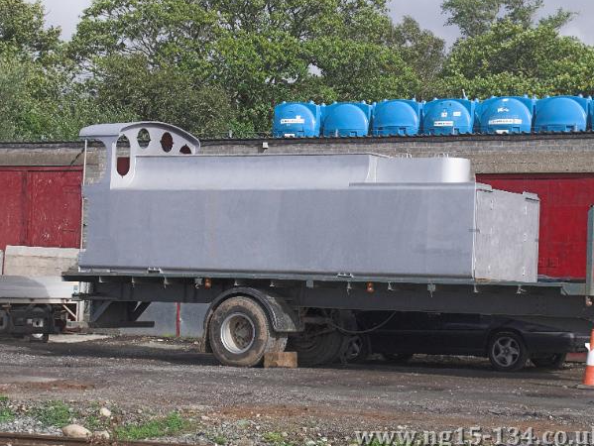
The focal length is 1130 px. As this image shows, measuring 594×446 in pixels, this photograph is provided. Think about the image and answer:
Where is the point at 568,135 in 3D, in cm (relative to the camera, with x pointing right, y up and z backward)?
(552, 178, -2302)

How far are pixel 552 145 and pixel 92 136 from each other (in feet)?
31.3

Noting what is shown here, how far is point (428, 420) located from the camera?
471 inches

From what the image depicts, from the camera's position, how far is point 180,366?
17.9 m

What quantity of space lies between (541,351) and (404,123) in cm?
981

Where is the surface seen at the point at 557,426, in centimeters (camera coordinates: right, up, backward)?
(269, -210, -1166)

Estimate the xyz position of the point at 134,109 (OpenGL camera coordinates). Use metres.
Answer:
(-6.69, 4.67, -46.63)

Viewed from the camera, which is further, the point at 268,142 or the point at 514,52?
the point at 514,52

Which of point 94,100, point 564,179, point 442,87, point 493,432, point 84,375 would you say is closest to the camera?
point 493,432

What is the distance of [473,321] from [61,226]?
43.8 ft

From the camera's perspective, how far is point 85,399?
13.2m

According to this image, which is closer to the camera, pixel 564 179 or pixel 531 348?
pixel 531 348

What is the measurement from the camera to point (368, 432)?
11039 millimetres

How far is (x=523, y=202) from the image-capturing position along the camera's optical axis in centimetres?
1762

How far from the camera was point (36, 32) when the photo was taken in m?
64.7

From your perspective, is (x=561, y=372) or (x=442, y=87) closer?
(x=561, y=372)

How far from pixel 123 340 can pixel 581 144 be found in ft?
34.3

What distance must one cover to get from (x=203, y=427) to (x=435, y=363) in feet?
30.6

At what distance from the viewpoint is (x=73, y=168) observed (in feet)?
92.0

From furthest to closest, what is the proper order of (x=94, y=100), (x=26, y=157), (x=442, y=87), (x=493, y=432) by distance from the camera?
1. (x=442, y=87)
2. (x=94, y=100)
3. (x=26, y=157)
4. (x=493, y=432)

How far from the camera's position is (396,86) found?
57409 millimetres

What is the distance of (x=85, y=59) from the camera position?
61.0m

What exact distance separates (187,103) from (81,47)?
53.3 ft
